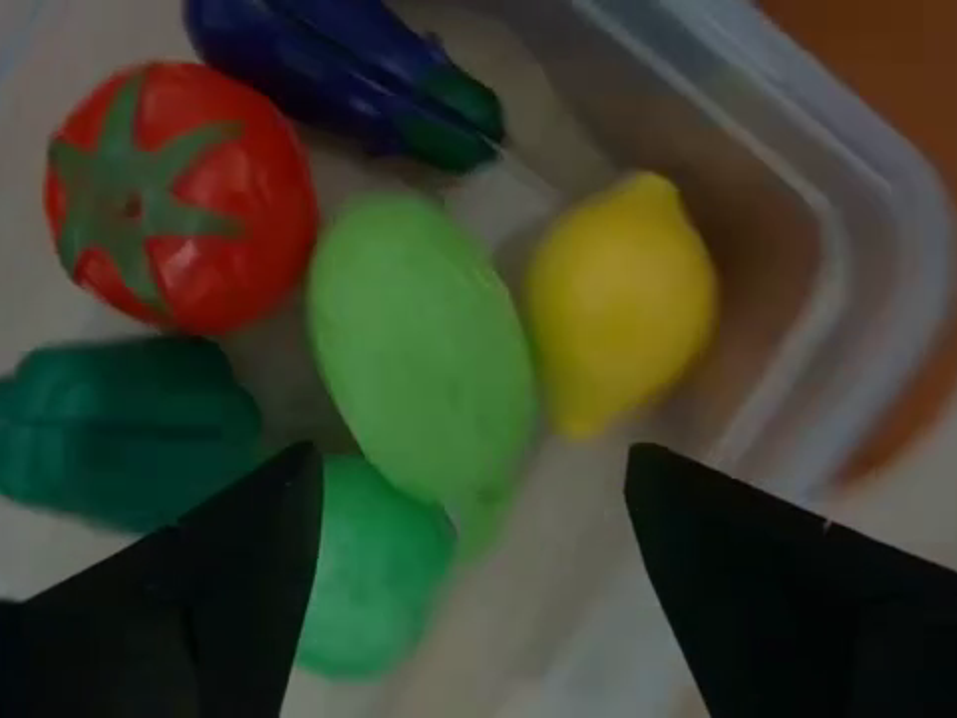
[request] From the camera's view, does putting your hand on the left side of the dark green pepper located at (x=116, y=431) and pushing move the dark green pepper located at (x=116, y=431) toward the dark purple eggplant located at (x=343, y=74)?
[reply] yes
[request] Suppose the dark purple eggplant located at (x=343, y=74) slid a tiny bit right within the picture. Would its on-screen distance from the dark green pepper located at (x=116, y=431) grow?
[reply] yes
[request] In a horizontally flipped copy of this image, which side of the red tomato located at (x=180, y=194) would the yellow lemon located at (x=619, y=300) be on, left or right?
[reply] left
[request] When handing tools across in bottom-to-top image order, which of the dark purple eggplant located at (x=343, y=74) or the red tomato located at (x=180, y=194) passes over first?
[reply] the red tomato
[request] A box must be placed so both the yellow lemon located at (x=619, y=300) and the red tomato located at (x=180, y=194) are to its left in the image. Which one should it sit just beside, the yellow lemon located at (x=619, y=300) or the red tomato located at (x=180, y=194)?
[reply] the yellow lemon
[request] Were the photo printed and hung upside down on a wall, which of the dark purple eggplant located at (x=343, y=74) or the red tomato located at (x=180, y=194) would be seen nearer the ceiling?
[reply] the red tomato
